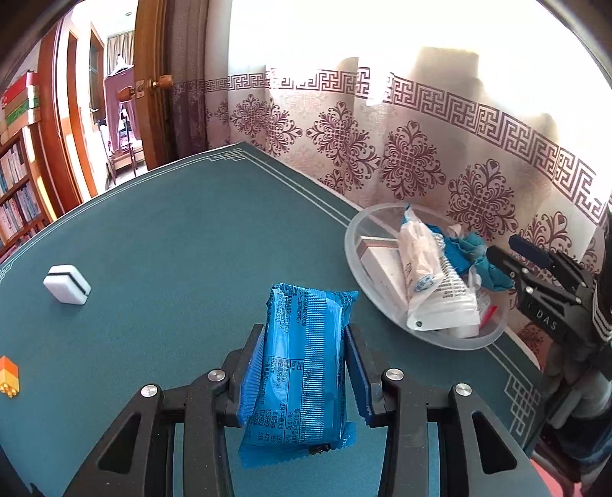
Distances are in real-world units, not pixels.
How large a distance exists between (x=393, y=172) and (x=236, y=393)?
16.00 inches

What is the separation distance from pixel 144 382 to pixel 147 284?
0.372 ft

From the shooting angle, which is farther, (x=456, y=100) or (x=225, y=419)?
(x=456, y=100)

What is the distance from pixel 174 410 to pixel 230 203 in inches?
12.56

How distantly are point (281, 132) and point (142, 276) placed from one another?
38.2 cm

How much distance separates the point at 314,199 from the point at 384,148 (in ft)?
0.45

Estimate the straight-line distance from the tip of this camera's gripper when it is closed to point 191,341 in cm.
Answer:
12.2

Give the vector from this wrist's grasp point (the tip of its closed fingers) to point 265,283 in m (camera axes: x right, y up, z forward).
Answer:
(-0.043, 0.020, 0.109)

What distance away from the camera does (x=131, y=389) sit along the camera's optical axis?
0.14m

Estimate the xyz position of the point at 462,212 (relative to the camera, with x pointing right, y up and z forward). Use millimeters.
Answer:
(228, 84, 287)

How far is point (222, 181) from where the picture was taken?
0.38 metres

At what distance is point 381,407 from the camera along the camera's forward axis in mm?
66

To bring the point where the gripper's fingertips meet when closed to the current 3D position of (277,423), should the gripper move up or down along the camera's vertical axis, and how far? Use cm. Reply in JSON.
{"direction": "down", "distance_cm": 3.1}

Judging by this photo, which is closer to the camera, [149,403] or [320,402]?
[149,403]

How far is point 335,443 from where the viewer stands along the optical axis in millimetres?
83

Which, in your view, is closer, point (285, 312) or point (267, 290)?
point (285, 312)

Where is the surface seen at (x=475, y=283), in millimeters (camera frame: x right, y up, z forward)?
(186, -16, 215)

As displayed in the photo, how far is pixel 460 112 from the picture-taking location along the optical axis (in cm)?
22.9

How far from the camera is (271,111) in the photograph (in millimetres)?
410

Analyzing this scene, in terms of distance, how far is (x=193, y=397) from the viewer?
0.06m

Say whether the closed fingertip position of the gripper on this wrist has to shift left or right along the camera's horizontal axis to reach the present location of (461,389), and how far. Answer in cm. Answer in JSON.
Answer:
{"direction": "right", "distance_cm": 5.6}

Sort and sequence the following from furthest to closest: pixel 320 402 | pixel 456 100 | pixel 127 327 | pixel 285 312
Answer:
pixel 456 100 → pixel 127 327 → pixel 285 312 → pixel 320 402

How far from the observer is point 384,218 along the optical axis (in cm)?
31.0

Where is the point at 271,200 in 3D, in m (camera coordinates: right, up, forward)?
(-0.056, 0.105, 0.347)

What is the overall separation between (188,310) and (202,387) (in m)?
0.16

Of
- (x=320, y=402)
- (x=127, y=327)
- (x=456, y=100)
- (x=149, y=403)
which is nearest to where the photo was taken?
(x=149, y=403)

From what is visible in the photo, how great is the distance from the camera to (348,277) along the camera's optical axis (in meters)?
0.26
